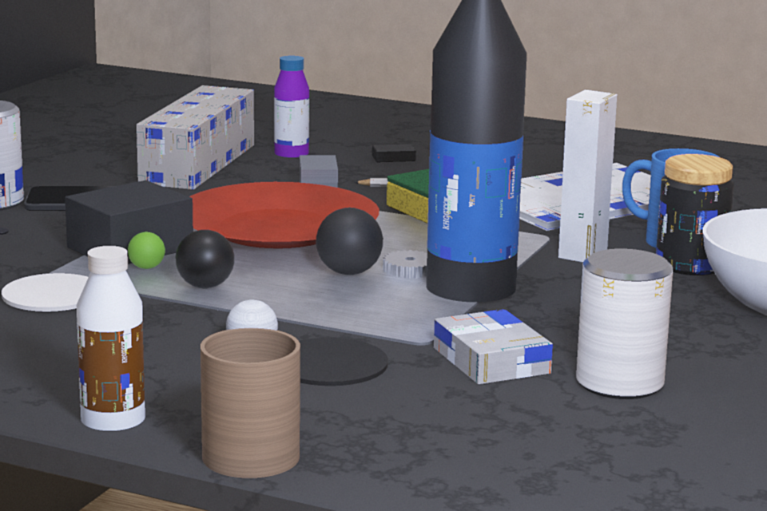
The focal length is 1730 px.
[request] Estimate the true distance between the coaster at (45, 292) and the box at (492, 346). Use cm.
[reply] 45
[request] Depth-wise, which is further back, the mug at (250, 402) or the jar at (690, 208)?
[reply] jar
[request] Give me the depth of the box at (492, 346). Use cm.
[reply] 146
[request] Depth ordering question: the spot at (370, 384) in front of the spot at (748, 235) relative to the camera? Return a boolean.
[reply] true
